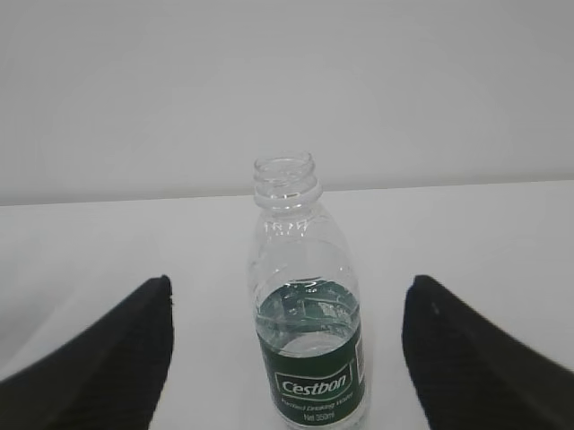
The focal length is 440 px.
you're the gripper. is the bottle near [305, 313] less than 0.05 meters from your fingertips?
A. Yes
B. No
B
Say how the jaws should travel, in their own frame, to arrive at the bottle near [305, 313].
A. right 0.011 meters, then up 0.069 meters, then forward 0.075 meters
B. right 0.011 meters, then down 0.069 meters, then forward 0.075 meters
B
